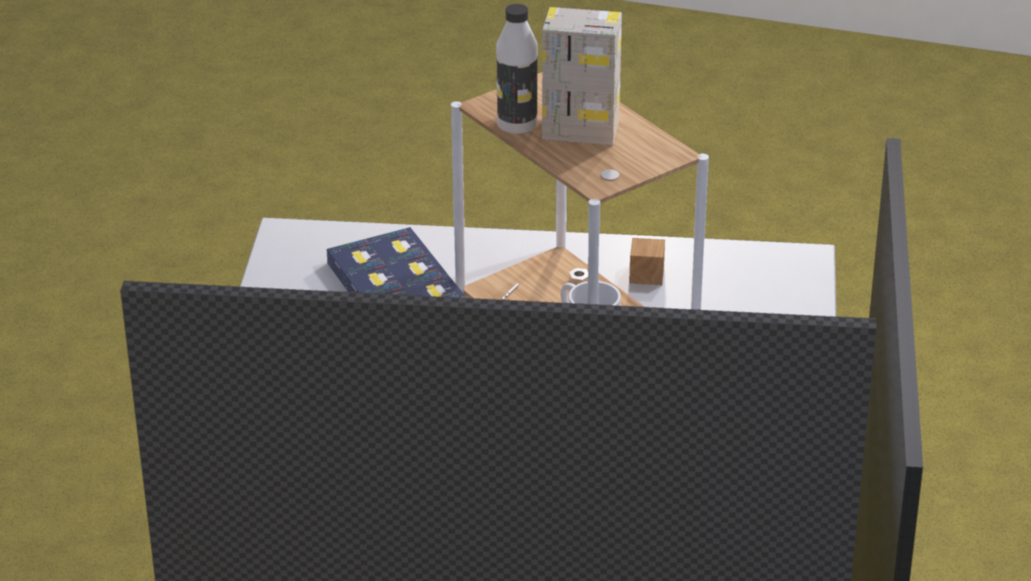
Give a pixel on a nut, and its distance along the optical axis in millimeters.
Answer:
(578, 276), 3514 millimeters

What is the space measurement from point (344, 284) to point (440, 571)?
60.6 cm

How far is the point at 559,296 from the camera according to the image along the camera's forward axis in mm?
3478

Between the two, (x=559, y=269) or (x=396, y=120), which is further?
(x=396, y=120)

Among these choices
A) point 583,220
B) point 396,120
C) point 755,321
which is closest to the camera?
point 755,321

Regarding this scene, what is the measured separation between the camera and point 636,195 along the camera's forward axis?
523.7 centimetres

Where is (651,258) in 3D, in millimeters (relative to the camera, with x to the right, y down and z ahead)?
(196, -46, 3486)

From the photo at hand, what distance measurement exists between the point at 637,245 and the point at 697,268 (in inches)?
8.71

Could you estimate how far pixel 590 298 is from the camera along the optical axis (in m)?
3.200

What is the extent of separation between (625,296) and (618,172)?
13.63 inches

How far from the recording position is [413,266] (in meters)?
3.508

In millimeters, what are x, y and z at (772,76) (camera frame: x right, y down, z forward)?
(601, -499, 5654)

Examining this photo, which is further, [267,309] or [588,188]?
[588,188]

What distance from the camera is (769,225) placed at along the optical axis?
5.140 meters

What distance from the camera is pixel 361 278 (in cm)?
348.4

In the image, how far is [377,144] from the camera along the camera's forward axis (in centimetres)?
541.6

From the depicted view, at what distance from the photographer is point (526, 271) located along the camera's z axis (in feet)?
11.582

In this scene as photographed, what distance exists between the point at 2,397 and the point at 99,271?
0.444m

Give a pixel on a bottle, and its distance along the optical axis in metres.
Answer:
(517, 73), 3.206 metres
